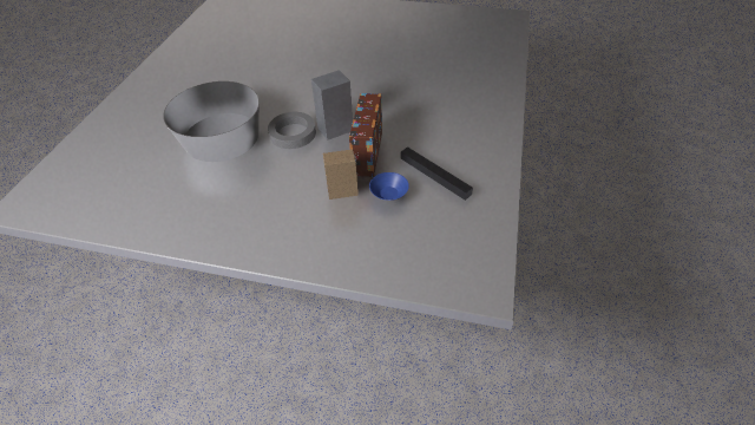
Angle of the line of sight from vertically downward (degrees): 42
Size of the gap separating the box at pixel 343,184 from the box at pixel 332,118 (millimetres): 156
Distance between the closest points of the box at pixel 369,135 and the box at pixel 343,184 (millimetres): 24
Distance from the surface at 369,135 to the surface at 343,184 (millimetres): 112
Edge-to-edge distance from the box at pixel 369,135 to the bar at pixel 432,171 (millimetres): 51
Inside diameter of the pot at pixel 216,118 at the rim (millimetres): 207
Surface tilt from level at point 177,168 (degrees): 0
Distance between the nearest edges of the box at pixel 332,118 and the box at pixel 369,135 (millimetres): 21
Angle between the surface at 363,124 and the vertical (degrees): 90
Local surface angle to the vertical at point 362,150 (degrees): 0
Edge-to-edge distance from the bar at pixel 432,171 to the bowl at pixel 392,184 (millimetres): 56
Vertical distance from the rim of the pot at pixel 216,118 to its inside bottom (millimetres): 80
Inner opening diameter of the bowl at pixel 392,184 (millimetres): 78
